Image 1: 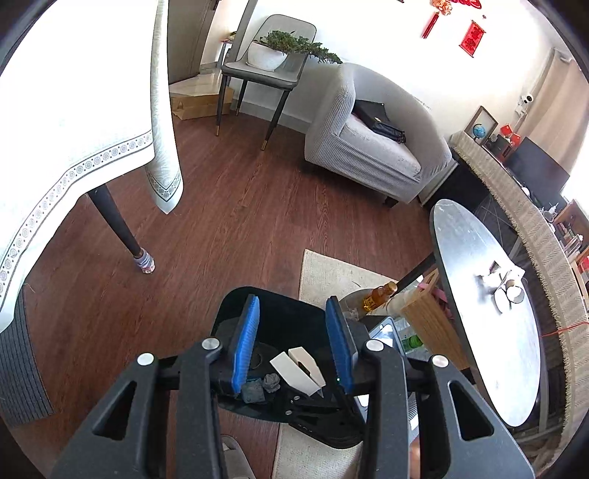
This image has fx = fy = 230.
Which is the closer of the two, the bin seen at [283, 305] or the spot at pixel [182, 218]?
bin seen at [283, 305]
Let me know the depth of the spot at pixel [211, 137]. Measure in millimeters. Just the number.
1143
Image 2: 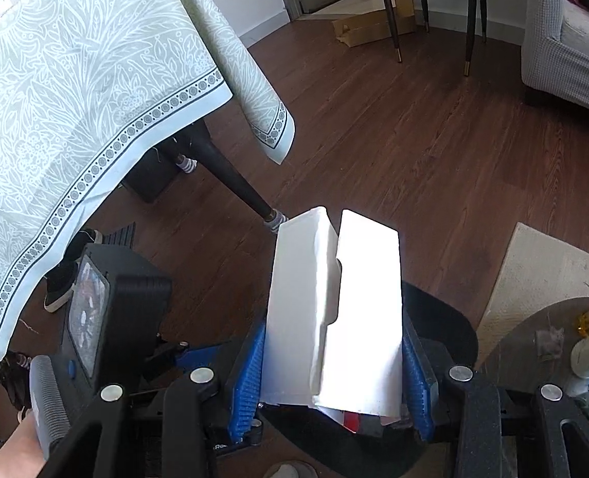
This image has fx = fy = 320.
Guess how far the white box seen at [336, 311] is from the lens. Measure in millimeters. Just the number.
96
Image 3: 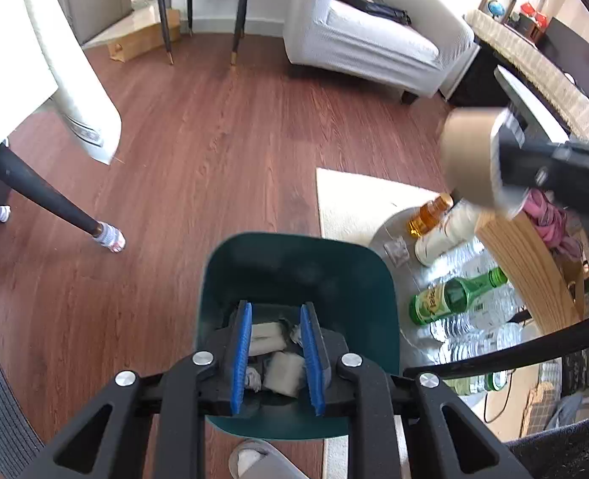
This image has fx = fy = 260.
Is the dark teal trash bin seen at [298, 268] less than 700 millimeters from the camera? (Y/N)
Y
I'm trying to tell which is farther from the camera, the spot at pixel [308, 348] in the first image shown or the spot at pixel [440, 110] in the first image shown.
spot at pixel [440, 110] in the first image shown
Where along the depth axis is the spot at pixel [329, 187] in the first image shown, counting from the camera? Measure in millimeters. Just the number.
1207
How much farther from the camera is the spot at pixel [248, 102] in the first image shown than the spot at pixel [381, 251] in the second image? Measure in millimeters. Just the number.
1299
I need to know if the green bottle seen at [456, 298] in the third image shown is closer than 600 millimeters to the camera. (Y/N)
Y
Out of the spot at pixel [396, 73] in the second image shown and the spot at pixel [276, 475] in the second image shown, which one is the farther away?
spot at pixel [396, 73] in the second image shown
